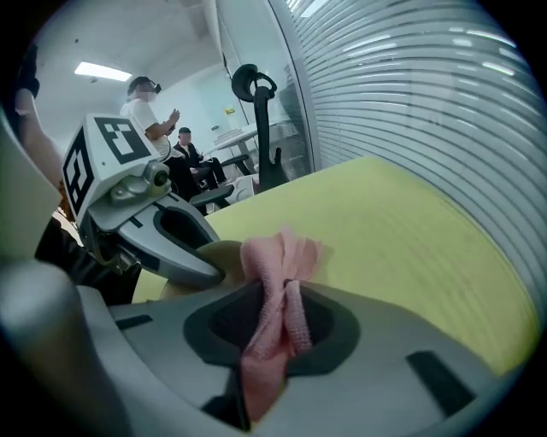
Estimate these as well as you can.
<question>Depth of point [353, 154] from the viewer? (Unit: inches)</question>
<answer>13.7</answer>
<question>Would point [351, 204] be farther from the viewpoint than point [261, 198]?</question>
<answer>no</answer>
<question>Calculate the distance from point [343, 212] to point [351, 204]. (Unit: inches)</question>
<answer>0.9</answer>
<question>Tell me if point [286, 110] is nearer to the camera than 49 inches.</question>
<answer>yes</answer>
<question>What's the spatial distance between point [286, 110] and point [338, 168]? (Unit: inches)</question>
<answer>22.6</answer>
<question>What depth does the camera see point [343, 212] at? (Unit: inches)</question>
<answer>6.9</answer>
